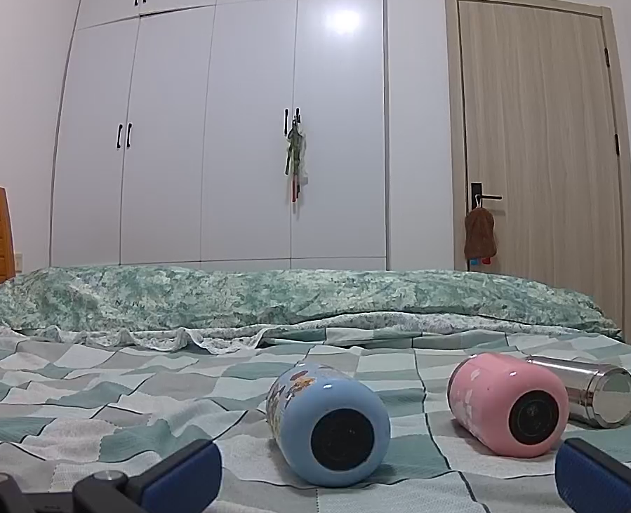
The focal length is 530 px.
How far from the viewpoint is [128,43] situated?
8.430ft

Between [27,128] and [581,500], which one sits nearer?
[581,500]

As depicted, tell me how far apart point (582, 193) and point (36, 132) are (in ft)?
9.059

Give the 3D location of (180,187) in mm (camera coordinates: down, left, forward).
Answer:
(-339, 658, 2487)

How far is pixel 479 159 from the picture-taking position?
93.67 inches

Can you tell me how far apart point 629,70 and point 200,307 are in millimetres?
2433

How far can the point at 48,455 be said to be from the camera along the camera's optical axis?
1.285 feet

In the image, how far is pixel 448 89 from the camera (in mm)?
2411

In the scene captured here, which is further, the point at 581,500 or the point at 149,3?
the point at 149,3

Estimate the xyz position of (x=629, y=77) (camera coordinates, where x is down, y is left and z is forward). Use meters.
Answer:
(-0.999, -1.605, 2.297)

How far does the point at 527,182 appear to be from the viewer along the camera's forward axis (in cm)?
235.3

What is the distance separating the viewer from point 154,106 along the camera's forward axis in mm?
2529

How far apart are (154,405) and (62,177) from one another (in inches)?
92.66

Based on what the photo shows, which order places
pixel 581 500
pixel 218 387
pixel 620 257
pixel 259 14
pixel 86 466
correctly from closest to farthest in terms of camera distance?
pixel 581 500 → pixel 86 466 → pixel 218 387 → pixel 620 257 → pixel 259 14

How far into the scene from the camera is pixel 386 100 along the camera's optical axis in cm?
243.2

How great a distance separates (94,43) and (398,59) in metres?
1.664

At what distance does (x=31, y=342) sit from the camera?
1001mm
